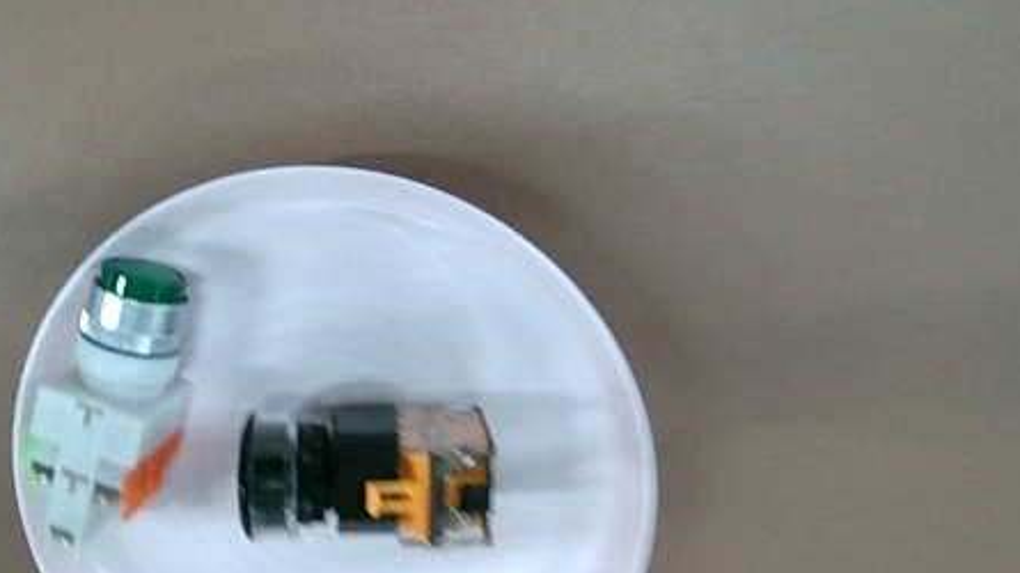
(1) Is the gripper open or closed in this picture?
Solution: No gripper is visible
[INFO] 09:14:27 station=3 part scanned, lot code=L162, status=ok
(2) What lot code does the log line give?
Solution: The lot code is L162.
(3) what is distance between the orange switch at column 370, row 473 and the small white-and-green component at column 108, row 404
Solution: Around 0.072m
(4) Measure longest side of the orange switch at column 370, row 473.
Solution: Around 0.066m
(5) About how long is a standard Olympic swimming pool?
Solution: An Olympic swimming pool is 50 metres long.
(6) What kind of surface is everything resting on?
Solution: It is a plain, brownish-grey surface.
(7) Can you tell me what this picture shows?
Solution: A round white plate on a brownish surface holds two electrical parts that look like push-button switches, one white with a green top and one black with orange or yellow parts.
